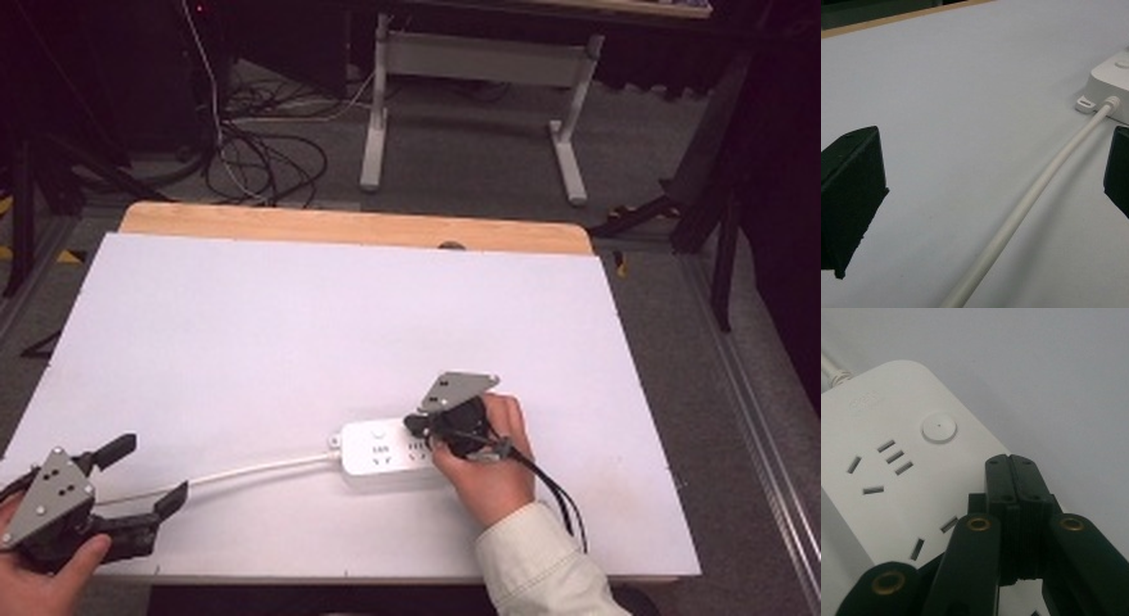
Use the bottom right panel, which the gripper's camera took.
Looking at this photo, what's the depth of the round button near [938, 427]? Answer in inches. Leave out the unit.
5
